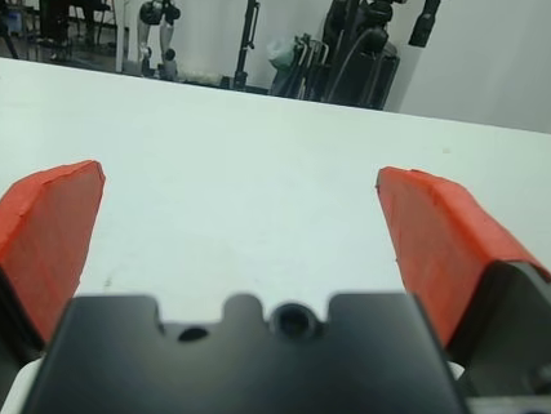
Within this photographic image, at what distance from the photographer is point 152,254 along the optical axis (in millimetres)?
233

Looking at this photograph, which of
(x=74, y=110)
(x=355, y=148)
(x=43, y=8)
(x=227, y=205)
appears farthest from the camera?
(x=43, y=8)

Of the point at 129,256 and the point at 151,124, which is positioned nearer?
the point at 129,256

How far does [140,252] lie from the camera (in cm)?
23.2

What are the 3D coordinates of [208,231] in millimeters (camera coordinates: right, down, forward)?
(-48, 17, 272)

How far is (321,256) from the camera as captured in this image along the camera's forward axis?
28.2 cm

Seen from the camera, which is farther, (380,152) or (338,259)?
(380,152)

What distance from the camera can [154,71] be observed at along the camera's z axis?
8.857 ft

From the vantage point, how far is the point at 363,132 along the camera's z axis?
64.1 centimetres

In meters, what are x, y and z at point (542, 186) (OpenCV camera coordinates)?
(0.385, -0.030, 0.594)

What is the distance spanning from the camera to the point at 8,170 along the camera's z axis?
27.5 centimetres

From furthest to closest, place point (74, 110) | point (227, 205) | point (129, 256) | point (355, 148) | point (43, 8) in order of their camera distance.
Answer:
point (43, 8), point (355, 148), point (74, 110), point (227, 205), point (129, 256)

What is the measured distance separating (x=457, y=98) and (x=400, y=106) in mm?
431

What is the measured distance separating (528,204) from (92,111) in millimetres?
535

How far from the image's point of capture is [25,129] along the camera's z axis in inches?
13.63

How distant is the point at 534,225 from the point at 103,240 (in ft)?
1.438

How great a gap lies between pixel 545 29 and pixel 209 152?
3443 mm

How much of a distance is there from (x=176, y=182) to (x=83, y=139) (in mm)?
110

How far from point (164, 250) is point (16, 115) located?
256mm

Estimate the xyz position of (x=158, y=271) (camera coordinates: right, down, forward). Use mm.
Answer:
(-68, 38, 221)

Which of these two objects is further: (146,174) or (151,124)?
(151,124)

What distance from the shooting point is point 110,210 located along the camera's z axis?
0.264 metres

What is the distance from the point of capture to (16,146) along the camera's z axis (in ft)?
1.021
